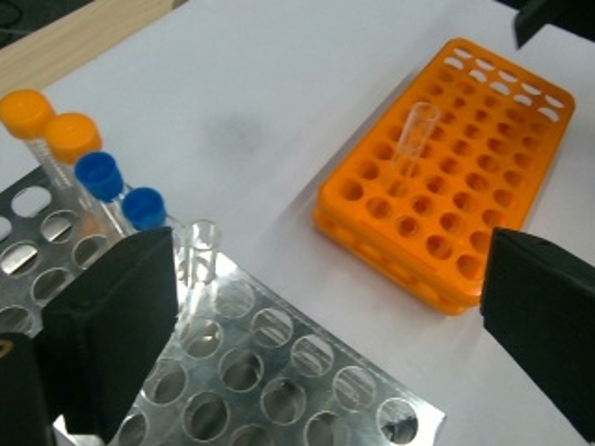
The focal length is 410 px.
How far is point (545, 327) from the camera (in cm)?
7.7
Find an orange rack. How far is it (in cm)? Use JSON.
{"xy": [415, 227], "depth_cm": 26.5}
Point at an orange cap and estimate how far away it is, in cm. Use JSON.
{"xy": [73, 136], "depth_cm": 16.8}
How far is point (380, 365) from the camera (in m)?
0.262
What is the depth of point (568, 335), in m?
0.071
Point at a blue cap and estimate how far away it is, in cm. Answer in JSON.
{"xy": [144, 214], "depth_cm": 16.1}
